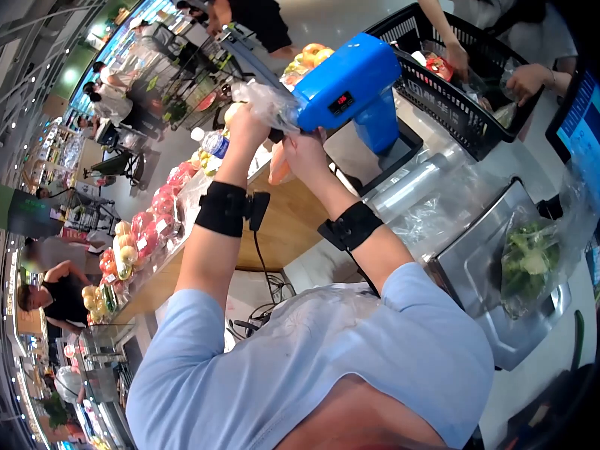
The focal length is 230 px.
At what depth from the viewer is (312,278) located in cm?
155.8

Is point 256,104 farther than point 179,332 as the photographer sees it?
Yes

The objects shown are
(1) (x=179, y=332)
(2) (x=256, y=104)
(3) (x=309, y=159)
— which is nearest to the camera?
(1) (x=179, y=332)

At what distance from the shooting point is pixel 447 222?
1.650ft

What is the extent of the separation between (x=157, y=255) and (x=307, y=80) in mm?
873

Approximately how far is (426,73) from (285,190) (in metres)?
0.631

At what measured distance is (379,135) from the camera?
0.526m

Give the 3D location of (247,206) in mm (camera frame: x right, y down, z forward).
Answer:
(-88, -31, 386)

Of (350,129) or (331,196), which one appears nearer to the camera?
(331,196)

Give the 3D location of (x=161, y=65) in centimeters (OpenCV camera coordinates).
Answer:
(-184.0, -223.9, 219.7)

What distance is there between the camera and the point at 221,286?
1.099 feet

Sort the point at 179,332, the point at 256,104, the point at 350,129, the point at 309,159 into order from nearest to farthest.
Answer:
the point at 179,332 < the point at 256,104 < the point at 309,159 < the point at 350,129

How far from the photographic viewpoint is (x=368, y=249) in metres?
0.398

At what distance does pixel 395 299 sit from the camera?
0.320 meters

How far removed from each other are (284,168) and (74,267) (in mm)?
2204

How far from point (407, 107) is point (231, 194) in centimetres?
66.8

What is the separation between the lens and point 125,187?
11.711ft

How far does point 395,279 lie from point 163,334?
339 millimetres

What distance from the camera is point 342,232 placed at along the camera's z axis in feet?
1.405

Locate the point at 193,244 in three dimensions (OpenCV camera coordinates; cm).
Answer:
(-16.4, 3.1, 32.9)

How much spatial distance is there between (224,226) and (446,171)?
1.827ft

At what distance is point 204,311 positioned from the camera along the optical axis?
0.869ft
